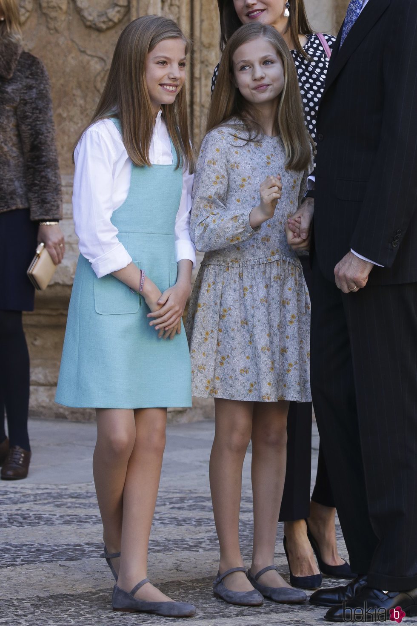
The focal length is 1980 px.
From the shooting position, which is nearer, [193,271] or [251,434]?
[251,434]

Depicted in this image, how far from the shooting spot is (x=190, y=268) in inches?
226

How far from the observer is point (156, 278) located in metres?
5.50

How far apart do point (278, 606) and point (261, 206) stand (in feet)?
3.59

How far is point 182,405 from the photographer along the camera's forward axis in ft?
18.1

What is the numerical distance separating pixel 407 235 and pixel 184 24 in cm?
654

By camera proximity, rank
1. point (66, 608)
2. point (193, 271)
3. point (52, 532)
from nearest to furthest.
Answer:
point (66, 608)
point (52, 532)
point (193, 271)

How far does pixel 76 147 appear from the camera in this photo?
5449 mm

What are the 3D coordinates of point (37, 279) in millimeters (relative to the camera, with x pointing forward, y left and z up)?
(8477, 734, 145)

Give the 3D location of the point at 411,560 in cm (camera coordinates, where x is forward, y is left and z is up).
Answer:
(497, -51, -62)

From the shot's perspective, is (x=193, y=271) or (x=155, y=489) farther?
(x=193, y=271)

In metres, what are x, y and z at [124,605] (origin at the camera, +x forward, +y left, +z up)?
(5.07, 0.22, -0.75)

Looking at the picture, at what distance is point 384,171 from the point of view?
482 cm

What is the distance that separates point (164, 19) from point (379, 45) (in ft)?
2.74

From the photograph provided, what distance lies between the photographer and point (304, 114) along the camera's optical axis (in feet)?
20.4

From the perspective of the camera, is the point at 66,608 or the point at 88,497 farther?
the point at 88,497

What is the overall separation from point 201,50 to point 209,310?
600 cm

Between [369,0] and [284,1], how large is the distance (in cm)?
140

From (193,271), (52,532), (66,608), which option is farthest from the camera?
(193,271)

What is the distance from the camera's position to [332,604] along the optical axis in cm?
533

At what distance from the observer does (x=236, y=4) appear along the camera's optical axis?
21.1 ft

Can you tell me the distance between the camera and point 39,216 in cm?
861

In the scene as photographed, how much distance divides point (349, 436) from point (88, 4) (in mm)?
7070
